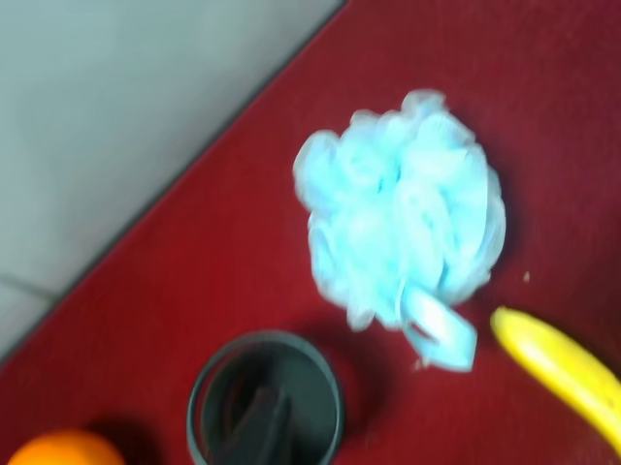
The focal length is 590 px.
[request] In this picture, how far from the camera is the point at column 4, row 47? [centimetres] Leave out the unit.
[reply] 31.9
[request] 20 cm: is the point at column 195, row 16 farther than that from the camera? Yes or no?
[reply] yes
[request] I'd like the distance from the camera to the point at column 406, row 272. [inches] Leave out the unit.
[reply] 13.8
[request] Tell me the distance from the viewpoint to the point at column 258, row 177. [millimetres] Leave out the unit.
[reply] 459
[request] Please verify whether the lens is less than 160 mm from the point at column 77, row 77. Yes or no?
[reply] no
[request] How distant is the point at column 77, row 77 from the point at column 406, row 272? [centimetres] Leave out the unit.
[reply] 23.3
